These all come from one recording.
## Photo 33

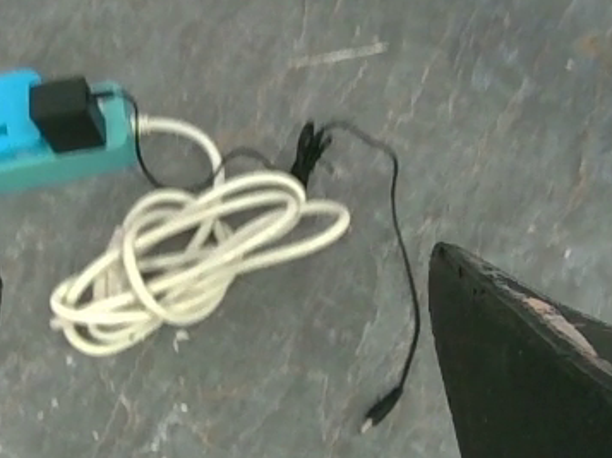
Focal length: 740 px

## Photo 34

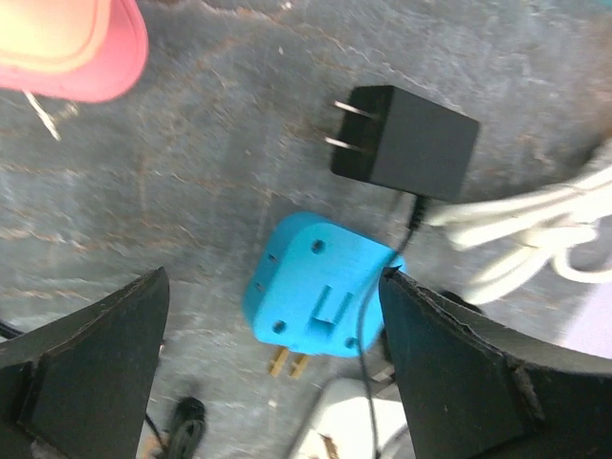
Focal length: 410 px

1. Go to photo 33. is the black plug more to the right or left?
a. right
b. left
b.
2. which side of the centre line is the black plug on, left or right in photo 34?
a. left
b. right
b.
